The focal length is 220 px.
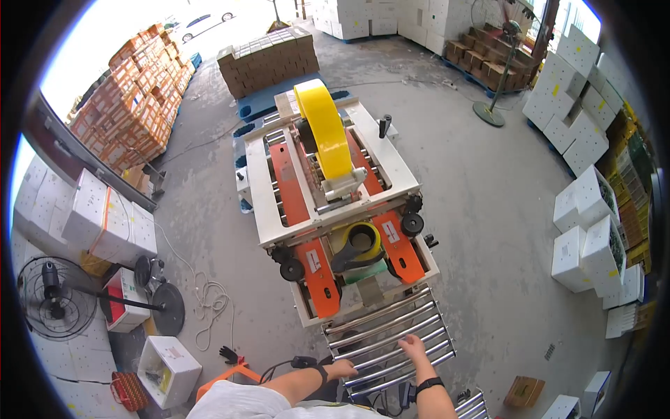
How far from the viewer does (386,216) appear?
71.0 centimetres

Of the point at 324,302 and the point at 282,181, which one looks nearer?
the point at 324,302

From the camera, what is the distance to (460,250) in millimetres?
1237

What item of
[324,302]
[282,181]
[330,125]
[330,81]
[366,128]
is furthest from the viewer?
[330,81]

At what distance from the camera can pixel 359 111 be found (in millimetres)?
804

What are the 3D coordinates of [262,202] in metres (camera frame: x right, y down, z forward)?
(-0.243, -0.065, 0.665)

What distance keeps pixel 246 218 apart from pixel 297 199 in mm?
803

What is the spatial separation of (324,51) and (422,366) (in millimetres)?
3706

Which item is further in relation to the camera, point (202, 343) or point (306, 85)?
point (202, 343)

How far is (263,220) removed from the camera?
0.652 metres

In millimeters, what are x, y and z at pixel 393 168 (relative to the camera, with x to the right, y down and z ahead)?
(183, -177, 676)

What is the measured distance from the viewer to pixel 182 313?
122.8cm

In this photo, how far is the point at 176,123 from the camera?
207.3 centimetres

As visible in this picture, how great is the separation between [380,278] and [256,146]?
1.000 meters

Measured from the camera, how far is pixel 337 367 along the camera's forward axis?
47.2cm

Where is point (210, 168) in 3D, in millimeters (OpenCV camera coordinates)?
(-1181, -501, 1693)

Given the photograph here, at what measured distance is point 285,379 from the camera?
1.066 ft

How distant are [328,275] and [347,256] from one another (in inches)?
5.45

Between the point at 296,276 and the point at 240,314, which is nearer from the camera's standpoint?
the point at 296,276

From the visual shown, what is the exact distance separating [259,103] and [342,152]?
211.6cm

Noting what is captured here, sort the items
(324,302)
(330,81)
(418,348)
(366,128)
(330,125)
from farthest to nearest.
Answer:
(330,81) > (366,128) > (324,302) > (418,348) > (330,125)

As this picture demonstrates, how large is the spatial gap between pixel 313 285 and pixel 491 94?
3.003 metres

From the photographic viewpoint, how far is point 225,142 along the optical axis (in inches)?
71.45
